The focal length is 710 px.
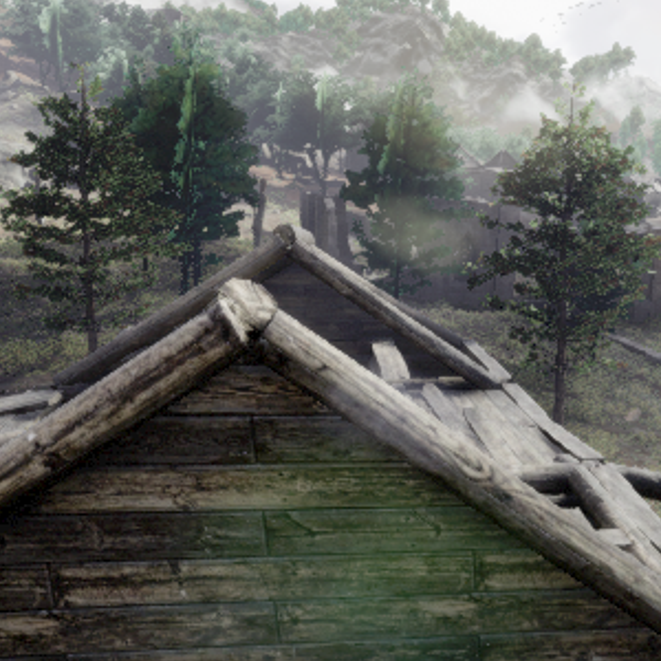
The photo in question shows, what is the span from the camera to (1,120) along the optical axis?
248ft

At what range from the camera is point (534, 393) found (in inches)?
1072

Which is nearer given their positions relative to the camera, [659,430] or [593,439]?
[593,439]

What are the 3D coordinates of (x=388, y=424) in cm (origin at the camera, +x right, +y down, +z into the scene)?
(43, 65, 494)

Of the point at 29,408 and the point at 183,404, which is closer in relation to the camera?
the point at 183,404

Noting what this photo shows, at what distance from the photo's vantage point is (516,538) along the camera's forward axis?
5199 mm

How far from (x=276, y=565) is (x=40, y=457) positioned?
5.77ft

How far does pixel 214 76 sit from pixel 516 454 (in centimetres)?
2621

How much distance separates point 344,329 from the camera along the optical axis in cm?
1904

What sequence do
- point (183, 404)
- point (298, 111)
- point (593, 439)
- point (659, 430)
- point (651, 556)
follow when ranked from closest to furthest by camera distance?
point (183, 404)
point (651, 556)
point (593, 439)
point (659, 430)
point (298, 111)

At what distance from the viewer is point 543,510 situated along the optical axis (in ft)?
17.0

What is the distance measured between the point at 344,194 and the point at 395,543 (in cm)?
2787

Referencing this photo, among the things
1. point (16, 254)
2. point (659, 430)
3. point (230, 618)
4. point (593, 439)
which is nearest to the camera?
point (230, 618)

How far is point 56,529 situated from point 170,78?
30.3 meters

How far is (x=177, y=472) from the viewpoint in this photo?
504 cm

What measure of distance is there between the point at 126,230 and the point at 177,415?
21.9 meters

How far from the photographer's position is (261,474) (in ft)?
16.6

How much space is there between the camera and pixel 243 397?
16.2 feet

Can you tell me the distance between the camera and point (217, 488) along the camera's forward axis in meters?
5.08

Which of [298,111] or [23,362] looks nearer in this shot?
[23,362]

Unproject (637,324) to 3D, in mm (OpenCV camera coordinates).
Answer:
(20029, -354, 43638)

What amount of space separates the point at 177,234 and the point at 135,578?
27.3 m

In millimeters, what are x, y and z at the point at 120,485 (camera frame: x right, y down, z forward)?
(-1401, 1056, 5057)
